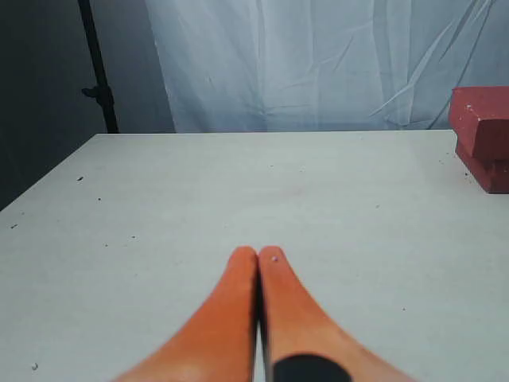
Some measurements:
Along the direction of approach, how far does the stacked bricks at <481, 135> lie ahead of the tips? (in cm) approximately 34.4 centimeters
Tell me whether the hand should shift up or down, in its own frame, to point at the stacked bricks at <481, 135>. down
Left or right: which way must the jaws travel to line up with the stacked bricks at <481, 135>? right
